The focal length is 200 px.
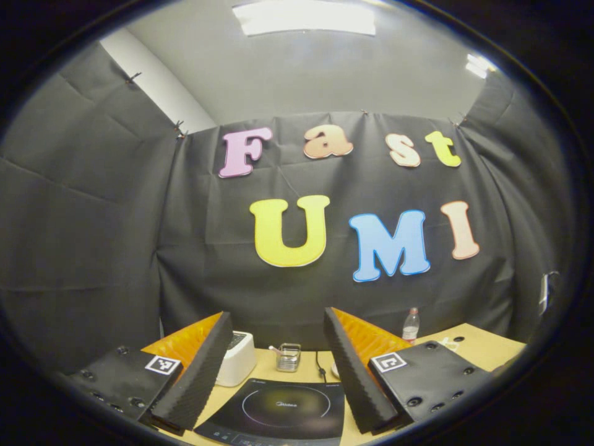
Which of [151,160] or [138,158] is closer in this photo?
[138,158]

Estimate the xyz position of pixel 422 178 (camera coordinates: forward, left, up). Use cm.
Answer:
(85.3, -65.7, 26.1)

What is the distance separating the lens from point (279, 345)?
2.362 ft

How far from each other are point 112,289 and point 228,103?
8.900ft

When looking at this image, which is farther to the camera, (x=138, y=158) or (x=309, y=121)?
(x=309, y=121)

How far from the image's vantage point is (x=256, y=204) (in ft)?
2.892

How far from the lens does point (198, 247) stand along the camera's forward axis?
83.0cm

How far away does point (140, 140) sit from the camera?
0.752 meters

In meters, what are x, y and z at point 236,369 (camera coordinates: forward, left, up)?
(0.423, 0.165, -0.510)

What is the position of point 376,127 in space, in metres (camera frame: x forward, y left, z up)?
(1.000, -0.500, 0.650)

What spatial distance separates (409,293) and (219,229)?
3.030 feet

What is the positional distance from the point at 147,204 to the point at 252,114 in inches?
89.62

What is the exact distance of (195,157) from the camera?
1.038m

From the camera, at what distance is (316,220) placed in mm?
833

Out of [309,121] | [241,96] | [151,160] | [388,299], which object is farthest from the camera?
[241,96]

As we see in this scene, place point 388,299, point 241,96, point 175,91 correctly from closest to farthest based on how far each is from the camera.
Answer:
point 388,299 → point 175,91 → point 241,96

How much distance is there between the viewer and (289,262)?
0.787m

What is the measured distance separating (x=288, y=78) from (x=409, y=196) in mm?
2134

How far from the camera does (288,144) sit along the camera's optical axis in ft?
3.271

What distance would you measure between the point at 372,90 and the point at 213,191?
2.400 metres

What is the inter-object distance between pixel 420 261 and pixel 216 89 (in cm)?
285.3

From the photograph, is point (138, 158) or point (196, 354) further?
point (138, 158)

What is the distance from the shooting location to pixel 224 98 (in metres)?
2.017
